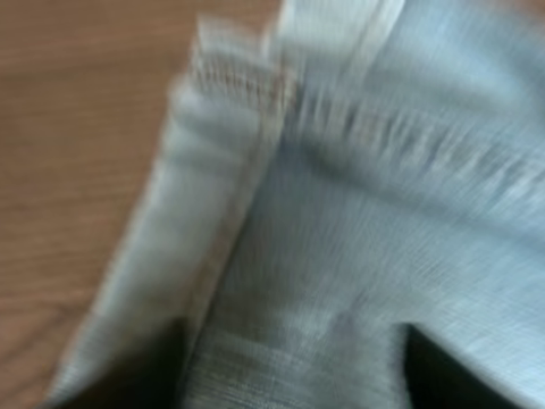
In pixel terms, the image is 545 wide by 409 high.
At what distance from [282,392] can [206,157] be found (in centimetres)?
9.1

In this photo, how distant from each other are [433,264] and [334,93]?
74 millimetres

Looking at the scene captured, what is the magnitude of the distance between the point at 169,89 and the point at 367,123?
0.08 m

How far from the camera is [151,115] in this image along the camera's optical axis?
0.14 meters

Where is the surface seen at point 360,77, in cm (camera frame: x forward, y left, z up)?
(13.7, -3.3, 4.8)

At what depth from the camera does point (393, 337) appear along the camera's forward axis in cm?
13.3

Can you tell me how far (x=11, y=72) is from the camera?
147 millimetres

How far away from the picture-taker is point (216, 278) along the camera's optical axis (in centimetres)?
13.9

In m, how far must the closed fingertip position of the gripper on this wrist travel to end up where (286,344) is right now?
0.04

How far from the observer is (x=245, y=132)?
14.0 centimetres

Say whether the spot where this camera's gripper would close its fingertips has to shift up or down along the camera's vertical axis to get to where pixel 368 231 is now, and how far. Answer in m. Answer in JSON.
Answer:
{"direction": "up", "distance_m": 0.024}

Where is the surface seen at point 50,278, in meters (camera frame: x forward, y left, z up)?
(0.143, 0.083, -0.028)

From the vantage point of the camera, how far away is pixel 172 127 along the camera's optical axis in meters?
0.14

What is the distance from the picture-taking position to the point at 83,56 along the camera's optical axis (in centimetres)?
14.5

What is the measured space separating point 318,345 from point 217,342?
3.7 centimetres

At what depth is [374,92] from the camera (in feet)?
0.45

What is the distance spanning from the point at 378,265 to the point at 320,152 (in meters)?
0.05

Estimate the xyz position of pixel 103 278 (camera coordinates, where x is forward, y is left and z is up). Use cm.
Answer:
(14.2, 6.3, -2.8)

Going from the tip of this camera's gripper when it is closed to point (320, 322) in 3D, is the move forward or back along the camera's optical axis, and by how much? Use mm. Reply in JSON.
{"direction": "forward", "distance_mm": 40}

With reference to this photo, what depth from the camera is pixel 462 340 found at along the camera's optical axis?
131 millimetres

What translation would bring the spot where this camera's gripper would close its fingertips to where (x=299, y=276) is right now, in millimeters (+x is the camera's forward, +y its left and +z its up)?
(41, -4, 7)

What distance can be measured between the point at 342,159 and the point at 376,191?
0.02 meters
